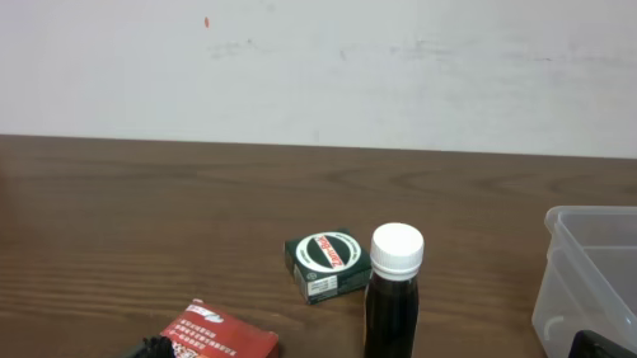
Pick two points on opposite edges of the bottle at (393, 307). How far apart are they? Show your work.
Real span ≈ 3.1 cm
Edges: (366, 305), (418, 309)
Apparent span = √((418 - 366)² + (309 - 305)²) = 52 px
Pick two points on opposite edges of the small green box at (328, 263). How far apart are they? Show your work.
Real span ≈ 5.9 cm
Edges: (319, 233), (338, 295)
Apparent span = √((338 - 319)² + (295 - 233)²) = 65 px
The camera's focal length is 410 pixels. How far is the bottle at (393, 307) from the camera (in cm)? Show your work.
Depth = focal length × real span / apparent span = 410 × 3.1 / 52 = 24.4 cm
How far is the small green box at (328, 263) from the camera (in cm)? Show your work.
Depth = focal length × real span / apparent span = 410 × 5.9 / 65 = 37.2 cm
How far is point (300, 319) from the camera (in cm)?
32.8
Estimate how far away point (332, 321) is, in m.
0.327
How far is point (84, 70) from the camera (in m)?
0.565
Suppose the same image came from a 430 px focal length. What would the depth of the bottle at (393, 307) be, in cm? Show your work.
Depth = focal length × real span / apparent span = 430 × 3.1 / 52 = 25.6 cm
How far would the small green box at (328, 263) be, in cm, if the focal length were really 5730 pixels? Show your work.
Depth = focal length × real span / apparent span = 5730 × 5.9 / 65 = 520.1 cm
